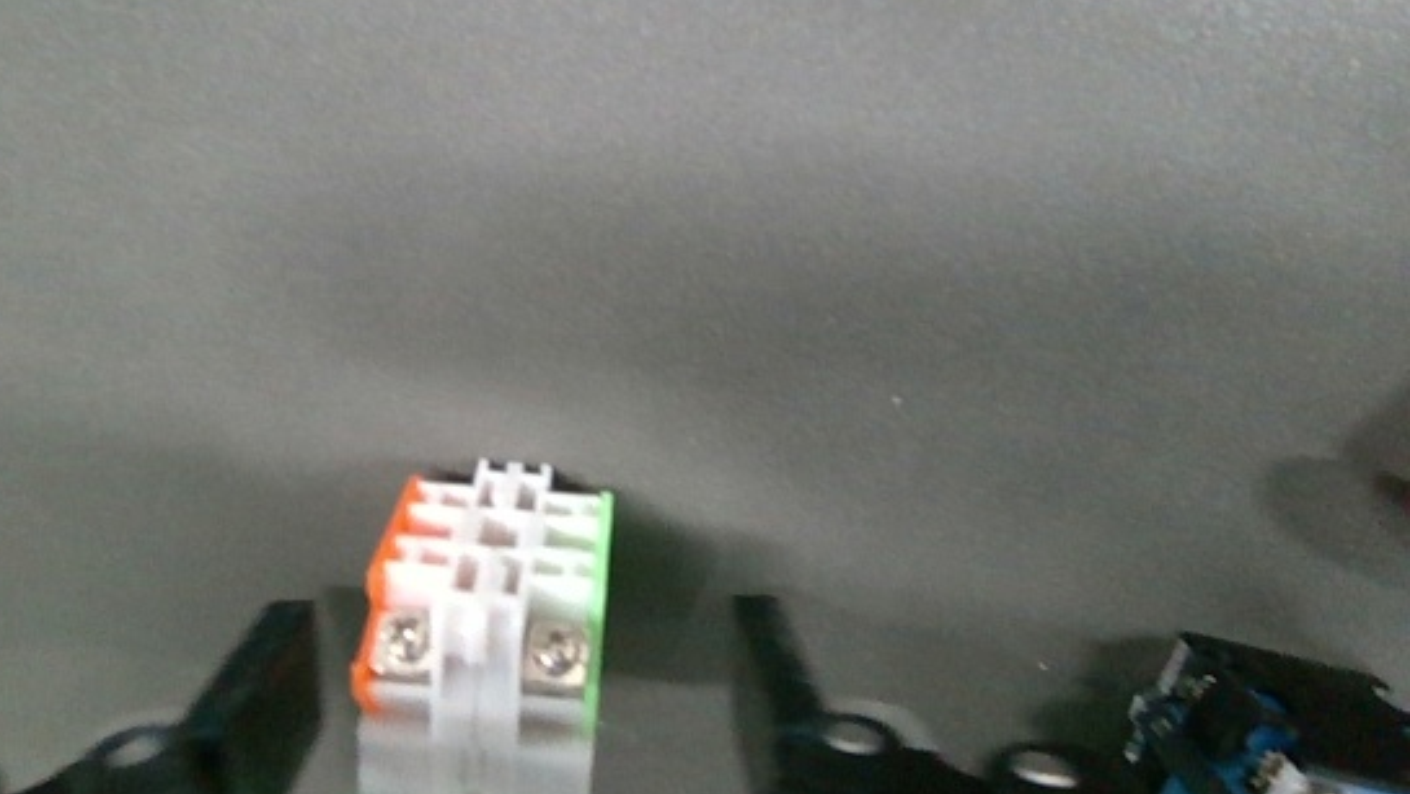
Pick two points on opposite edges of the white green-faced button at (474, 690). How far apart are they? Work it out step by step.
Real size ≈ 2.9 cm
Opposite edges: (354, 682), (599, 699)
Apparent size = √((599 - 354)² + (699 - 682)²) = 246 px
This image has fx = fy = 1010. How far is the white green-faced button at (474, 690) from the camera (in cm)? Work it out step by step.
Depth = focal length · real size / apparent size = 1010 · 2.9 / 246 = 11.9 cm
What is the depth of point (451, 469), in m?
0.151
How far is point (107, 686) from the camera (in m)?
0.170
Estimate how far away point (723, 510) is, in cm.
15.0
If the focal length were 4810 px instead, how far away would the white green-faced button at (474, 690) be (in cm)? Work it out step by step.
Depth = focal length · real size / apparent size = 4810 · 2.9 / 246 = 56.7 cm
